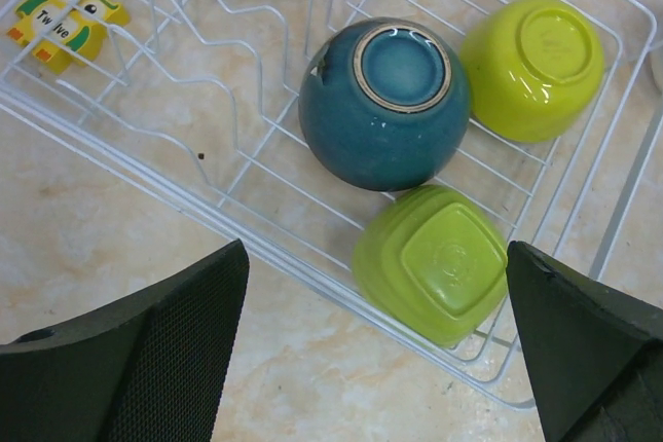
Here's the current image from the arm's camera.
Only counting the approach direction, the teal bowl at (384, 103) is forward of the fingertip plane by 12.7 centimetres.
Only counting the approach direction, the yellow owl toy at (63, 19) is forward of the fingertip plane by 22.0 centimetres.
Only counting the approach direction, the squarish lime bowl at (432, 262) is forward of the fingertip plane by 6.0 centimetres.
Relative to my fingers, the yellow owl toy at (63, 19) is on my left.
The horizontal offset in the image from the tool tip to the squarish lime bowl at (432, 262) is 3.3 centimetres to the right.
